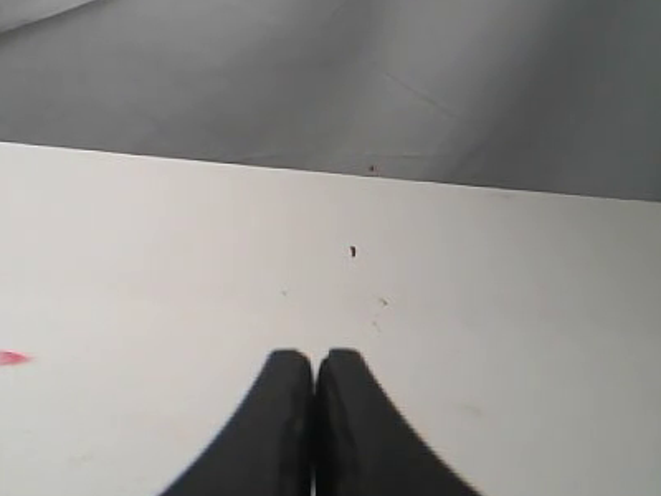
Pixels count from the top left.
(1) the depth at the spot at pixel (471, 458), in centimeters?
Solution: 40.8
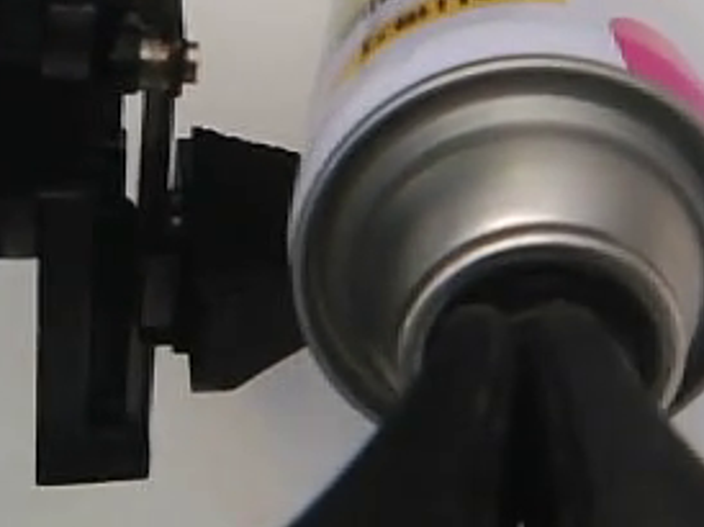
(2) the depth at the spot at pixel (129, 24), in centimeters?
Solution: 19.9
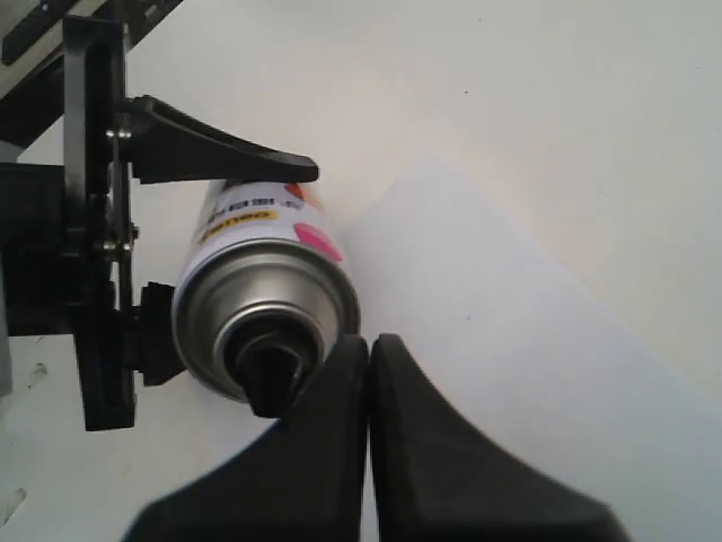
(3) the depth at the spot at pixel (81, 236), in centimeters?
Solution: 21.1
